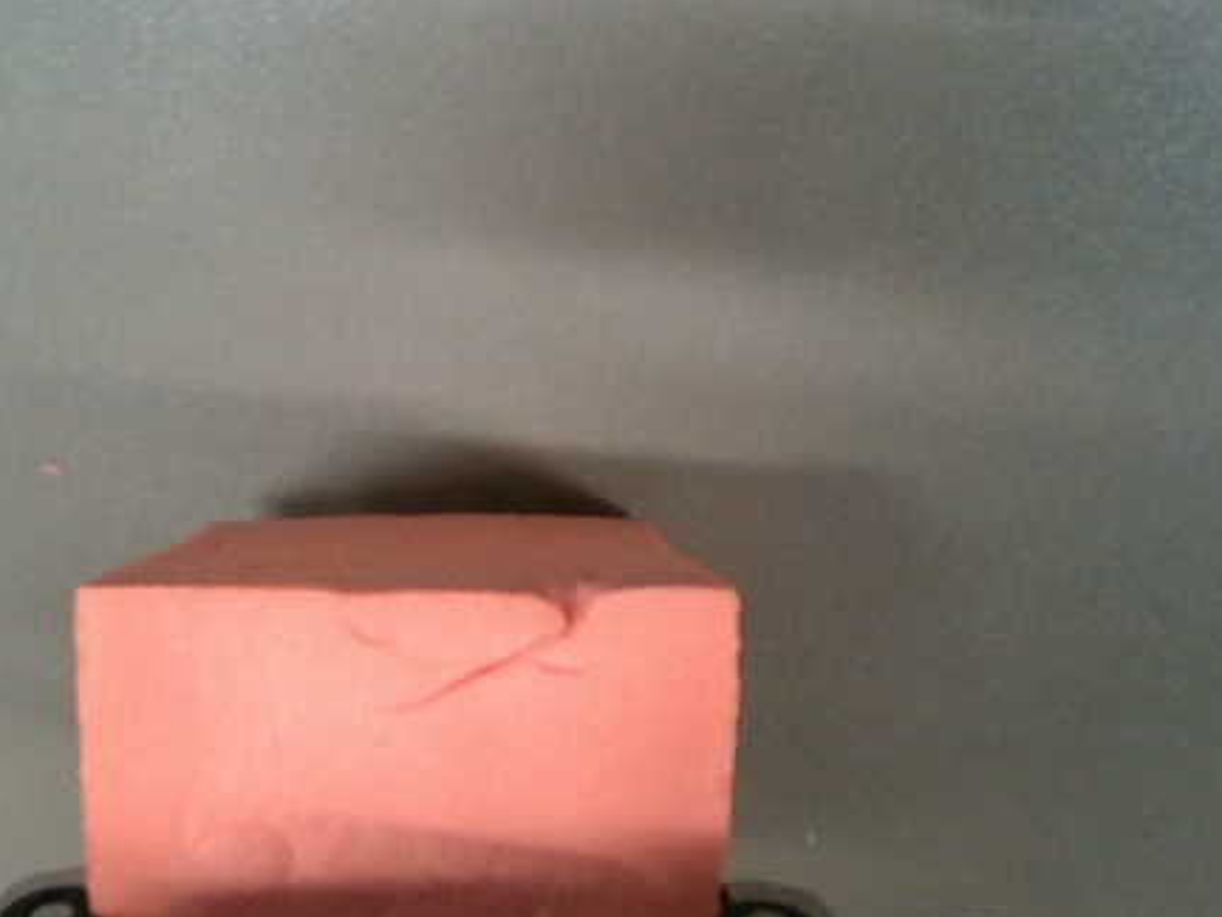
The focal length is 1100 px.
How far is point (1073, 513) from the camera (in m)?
0.155
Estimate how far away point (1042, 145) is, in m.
0.138
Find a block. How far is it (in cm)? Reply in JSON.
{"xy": [408, 757], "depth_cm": 10.6}
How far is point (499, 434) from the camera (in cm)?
16.2
